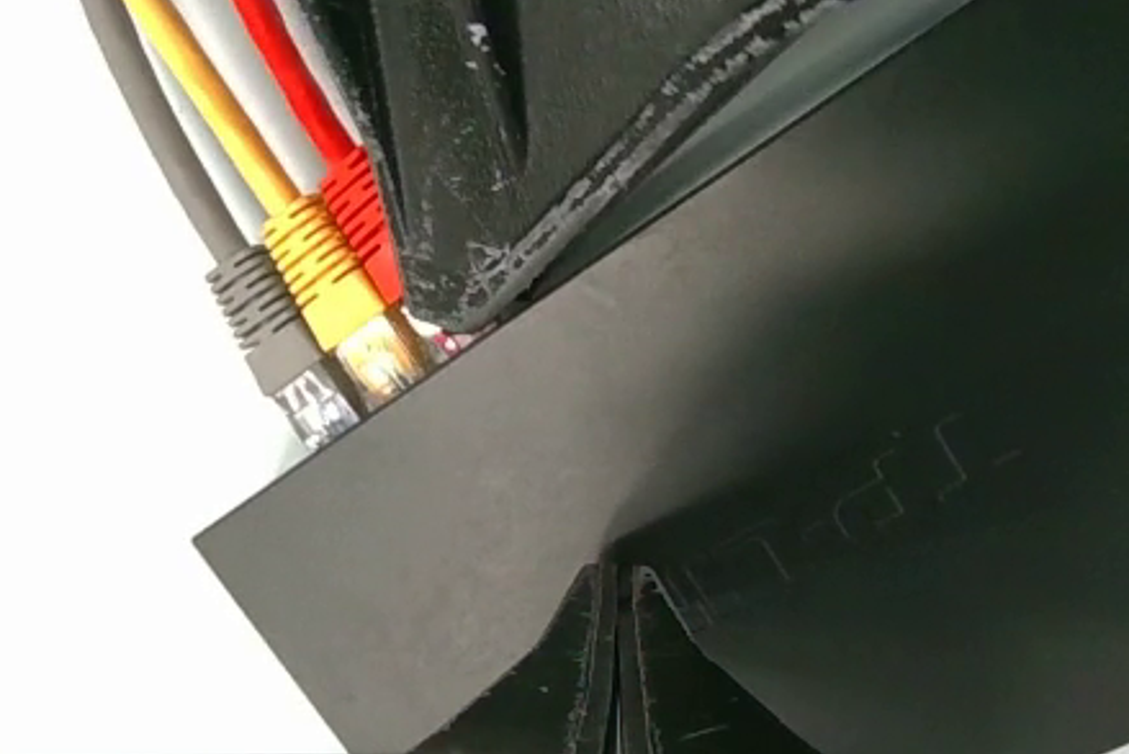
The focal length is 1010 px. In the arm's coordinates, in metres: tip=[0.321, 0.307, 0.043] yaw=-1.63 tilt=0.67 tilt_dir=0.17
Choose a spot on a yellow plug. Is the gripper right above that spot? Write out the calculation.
Yellow plug: pixel (320, 268)
Spot straight below the gripper: (620, 583)
Error right in the image ≈ -0.048 m
Error up in the image ≈ 0.046 m
Image right, in the arm's axes = (cos(yaw), sin(yaw)) = (cos(-1.63), sin(-1.63)) = (-0.059, -0.998)
Image up, in the arm's axes = (-sin(yaw), cos(yaw)) = (0.998, -0.059)
Move = error right × image right + error up × image up = -0.048 × (-0.059, -0.998) + 0.046 × (0.998, -0.059) = (0.049, 0.045) m
Goal = tip + move = (0.321, 0.307) + (0.049, 0.045) = (0.370, 0.352) m
Length of the move = √(0.049² + 0.045²) = 0.067 m
Lined up (within 0.02 m)? 0.067 ≥ 0.02, so no
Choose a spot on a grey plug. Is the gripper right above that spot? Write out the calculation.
Grey plug: pixel (255, 312)
Spot straight below the gripper: (620, 583)
Error right in the image ≈ -0.060 m
Error up in the image ≈ 0.039 m
Image right, in the arm's axes = (cos(yaw), sin(yaw)) = (cos(-1.63), sin(-1.63)) = (-0.059, -0.998)
Image up, in the arm's axes = (-sin(yaw), cos(yaw)) = (0.998, -0.059)
Move = error right × image right + error up × image up = -0.060 × (-0.059, -0.998) + 0.039 × (0.998, -0.059) = (0.042, 0.058) m
Goal = tip + move = (0.321, 0.307) + (0.042, 0.058) = (0.363, 0.365) m
Length of the move = √(0.042² + 0.058²) = 0.072 m
Lined up (within 0.02 m)? 0.072 ≥ 0.02, so no
